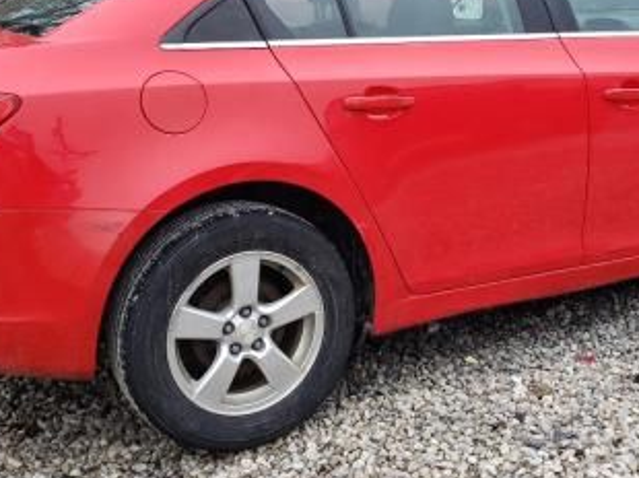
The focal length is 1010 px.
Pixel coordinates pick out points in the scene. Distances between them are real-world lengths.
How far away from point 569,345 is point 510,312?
1.17 ft

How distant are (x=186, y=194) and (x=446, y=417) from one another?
1.03m

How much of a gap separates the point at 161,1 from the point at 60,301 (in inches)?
32.9

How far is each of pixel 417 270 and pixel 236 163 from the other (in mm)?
685

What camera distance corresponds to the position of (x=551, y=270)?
10.7ft

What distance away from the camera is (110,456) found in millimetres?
2908

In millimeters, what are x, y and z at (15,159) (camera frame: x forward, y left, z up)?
(2504, 731, 194)

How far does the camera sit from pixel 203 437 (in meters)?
2.77

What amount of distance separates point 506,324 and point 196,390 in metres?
1.32

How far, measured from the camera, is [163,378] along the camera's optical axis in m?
2.70

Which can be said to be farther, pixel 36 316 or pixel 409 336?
pixel 409 336

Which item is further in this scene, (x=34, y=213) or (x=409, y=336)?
(x=409, y=336)

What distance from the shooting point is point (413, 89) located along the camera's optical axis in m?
2.89

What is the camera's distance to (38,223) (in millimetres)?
2545

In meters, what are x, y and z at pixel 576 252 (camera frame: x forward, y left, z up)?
(3.28, -0.84, -0.04)

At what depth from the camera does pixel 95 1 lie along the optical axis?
9.26 feet

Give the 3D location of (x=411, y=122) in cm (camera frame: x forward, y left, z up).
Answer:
(289, -26, 33)

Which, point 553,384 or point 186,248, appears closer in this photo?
point 186,248

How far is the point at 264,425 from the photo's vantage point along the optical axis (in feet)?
9.33

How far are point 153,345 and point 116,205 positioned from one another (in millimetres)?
377

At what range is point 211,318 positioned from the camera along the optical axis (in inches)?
108
